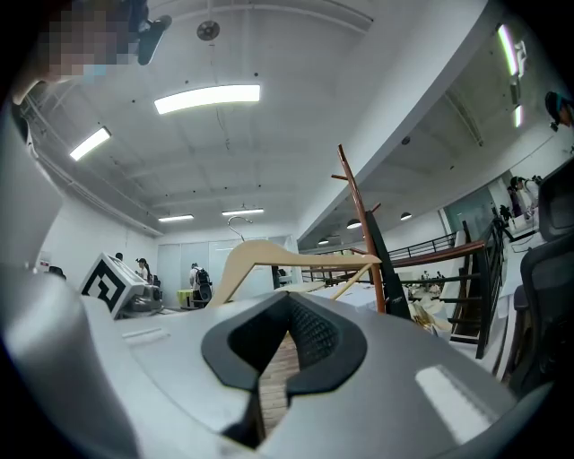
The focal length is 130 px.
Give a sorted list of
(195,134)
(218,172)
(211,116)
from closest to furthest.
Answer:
(211,116)
(195,134)
(218,172)

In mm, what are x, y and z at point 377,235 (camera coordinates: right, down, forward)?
(366, 37, 505)

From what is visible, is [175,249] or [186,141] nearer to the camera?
[186,141]

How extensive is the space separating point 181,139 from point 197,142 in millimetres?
360

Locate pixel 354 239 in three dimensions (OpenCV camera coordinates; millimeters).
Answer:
(3279, 668, 6358)

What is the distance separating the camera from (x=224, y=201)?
427.5cm

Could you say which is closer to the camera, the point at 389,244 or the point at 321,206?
the point at 321,206

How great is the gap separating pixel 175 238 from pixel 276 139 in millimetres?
4816

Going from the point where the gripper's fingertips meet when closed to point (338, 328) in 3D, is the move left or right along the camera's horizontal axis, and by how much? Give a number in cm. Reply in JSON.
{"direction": "right", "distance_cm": 3.0}

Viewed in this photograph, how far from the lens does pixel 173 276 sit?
12.137 ft

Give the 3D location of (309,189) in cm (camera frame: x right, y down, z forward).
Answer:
(53.0, -94.1, 335.8)

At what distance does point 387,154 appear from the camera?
1243 mm

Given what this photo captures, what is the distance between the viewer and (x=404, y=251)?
4658mm

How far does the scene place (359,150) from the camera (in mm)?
1491

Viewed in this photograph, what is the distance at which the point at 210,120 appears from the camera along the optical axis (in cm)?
192.9

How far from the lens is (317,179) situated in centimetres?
289.7

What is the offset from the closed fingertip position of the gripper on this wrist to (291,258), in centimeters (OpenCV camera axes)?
(1.2, 0.0, 11.2)

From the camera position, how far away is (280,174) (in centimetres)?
365.3

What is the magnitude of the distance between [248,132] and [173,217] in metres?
3.16

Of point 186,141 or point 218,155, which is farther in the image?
point 218,155

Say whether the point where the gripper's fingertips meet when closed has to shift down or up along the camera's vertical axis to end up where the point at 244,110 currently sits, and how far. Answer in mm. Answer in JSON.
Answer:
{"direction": "up", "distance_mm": 2111}

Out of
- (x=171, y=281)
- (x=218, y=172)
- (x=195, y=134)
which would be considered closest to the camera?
(x=195, y=134)

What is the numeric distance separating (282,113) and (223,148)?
1476 millimetres

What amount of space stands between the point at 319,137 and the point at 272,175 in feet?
5.34

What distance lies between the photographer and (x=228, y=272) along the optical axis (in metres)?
0.19

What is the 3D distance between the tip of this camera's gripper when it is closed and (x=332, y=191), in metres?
2.42

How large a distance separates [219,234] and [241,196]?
5.124ft
